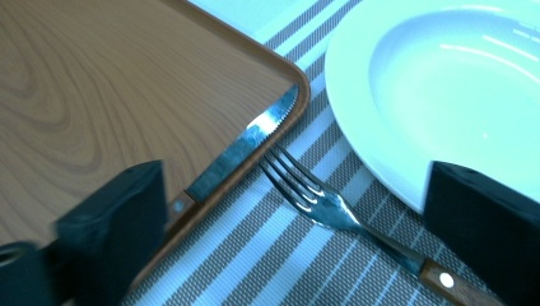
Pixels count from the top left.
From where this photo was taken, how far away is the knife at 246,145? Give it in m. About 0.178 metres from the camera.
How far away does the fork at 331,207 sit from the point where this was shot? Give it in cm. The camera is 16.3 centimetres from the fork at 331,207.
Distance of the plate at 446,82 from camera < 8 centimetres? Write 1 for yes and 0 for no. 0
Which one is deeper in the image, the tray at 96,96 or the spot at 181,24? The spot at 181,24 is the farther one.
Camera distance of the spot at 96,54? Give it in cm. Somewhere near 22.9 centimetres.
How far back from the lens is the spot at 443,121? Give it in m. 0.184 metres or so.
